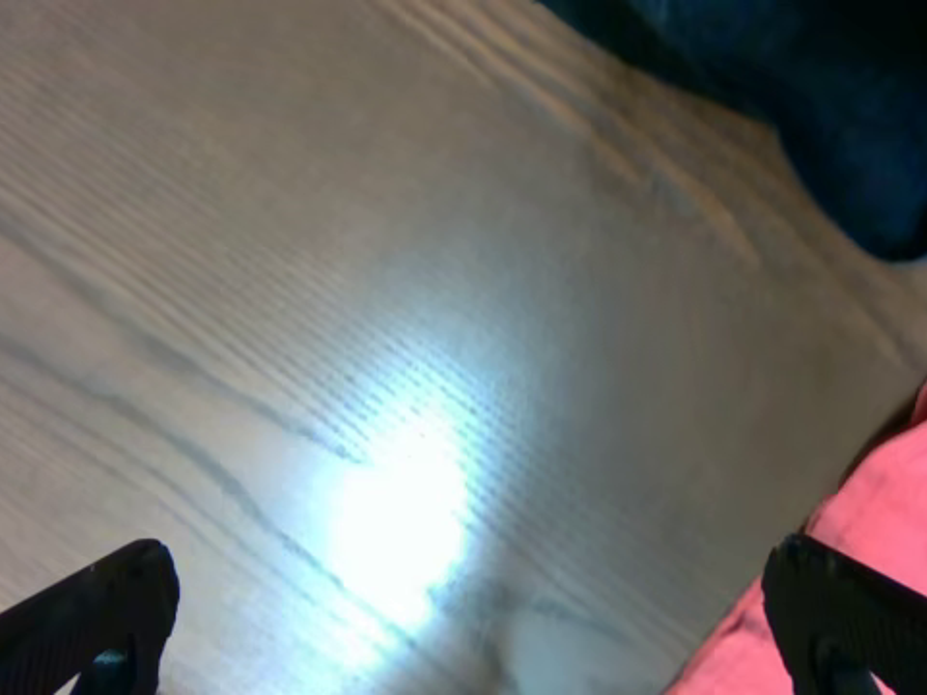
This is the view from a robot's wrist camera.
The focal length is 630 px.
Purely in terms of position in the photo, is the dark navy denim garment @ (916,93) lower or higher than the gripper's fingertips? Higher
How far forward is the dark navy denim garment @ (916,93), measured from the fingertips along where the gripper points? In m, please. 0.11m
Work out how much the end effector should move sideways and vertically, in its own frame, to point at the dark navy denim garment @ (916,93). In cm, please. Right 12cm, then up 6cm
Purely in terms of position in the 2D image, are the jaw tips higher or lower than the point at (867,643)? Higher
